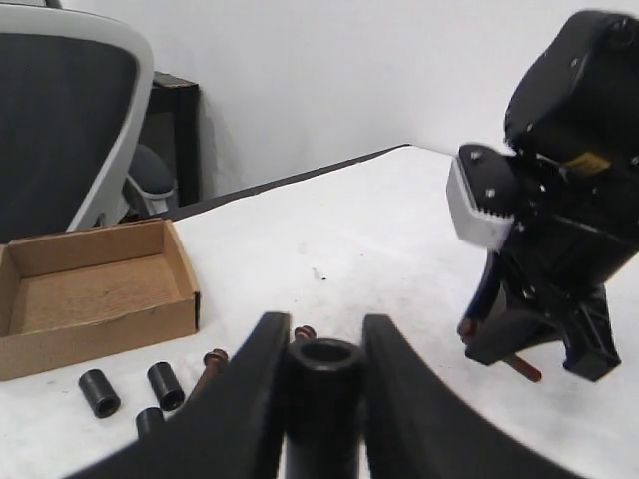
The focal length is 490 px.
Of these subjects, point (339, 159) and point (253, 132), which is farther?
point (253, 132)

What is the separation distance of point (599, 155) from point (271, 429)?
8.22 inches

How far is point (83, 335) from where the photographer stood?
0.376 meters

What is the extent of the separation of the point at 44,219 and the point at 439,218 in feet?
2.025

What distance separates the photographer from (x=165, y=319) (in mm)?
403

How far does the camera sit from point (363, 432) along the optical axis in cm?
10.6

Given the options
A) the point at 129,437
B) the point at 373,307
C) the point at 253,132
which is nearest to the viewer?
the point at 129,437

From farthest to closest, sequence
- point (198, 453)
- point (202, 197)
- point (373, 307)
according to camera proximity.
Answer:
1. point (202, 197)
2. point (373, 307)
3. point (198, 453)

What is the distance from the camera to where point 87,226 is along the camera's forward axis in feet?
2.738

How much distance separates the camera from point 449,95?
0.884m

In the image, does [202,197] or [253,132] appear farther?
[202,197]

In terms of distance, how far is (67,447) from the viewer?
316 millimetres

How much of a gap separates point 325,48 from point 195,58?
56.8 centimetres

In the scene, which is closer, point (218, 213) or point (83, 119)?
point (218, 213)

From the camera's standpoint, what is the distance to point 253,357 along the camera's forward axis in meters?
0.092

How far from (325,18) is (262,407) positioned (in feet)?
3.495

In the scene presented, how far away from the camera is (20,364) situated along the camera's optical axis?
36.4 centimetres

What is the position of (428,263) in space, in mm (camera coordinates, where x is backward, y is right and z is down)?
(-549, 121, 51)

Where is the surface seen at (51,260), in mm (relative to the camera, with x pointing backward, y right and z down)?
(-498, -269, 43)

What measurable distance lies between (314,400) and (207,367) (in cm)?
29.6

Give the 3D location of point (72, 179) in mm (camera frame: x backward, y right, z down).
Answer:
(-794, -396, -63)

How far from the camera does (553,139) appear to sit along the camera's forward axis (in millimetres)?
233

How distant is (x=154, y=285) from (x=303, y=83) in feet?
2.563
